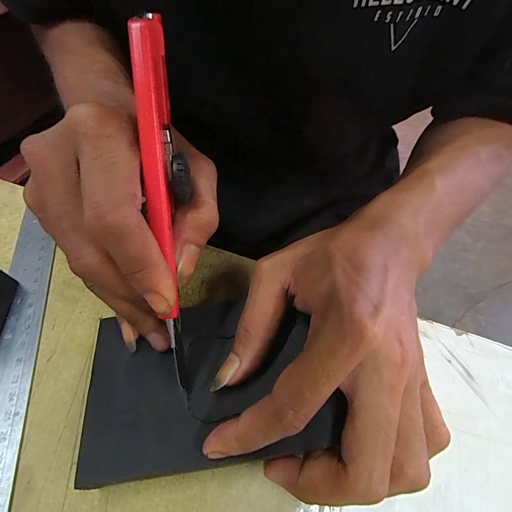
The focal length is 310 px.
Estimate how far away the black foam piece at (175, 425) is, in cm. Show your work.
Opposite edges: (79, 444), (346, 401)
Actual size ≈ 14.4 cm
Size in the image = sqrt((346 - 79)^2 + (444 - 401)^2) = 270 px
Depth = focal length * actual size / size in the image = 310 * 14.4 / 270 = 16.5 cm
